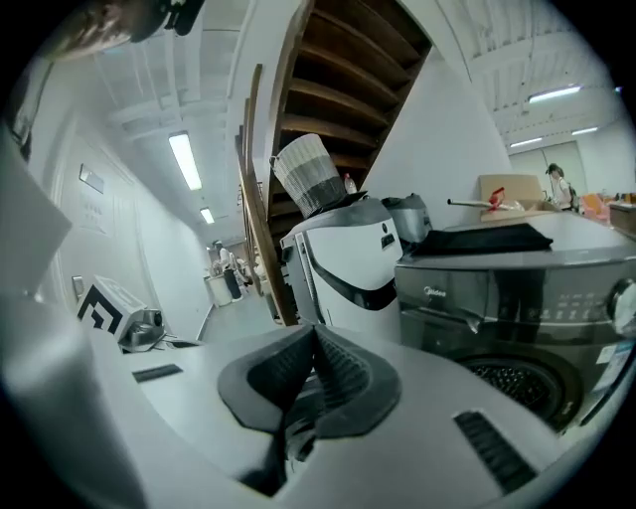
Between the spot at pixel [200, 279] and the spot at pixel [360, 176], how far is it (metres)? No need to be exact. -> 3.9 metres
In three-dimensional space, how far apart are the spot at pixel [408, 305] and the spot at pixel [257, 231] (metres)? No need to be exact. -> 1.5 metres
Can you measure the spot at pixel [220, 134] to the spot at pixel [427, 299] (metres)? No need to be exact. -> 2.5 metres
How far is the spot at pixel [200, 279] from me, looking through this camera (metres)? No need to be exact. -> 3.0 metres
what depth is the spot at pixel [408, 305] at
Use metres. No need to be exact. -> 0.3 metres
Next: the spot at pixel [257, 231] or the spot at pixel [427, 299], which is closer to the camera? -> The spot at pixel [427, 299]
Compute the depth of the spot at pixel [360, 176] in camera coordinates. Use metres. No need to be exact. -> 1.8 metres
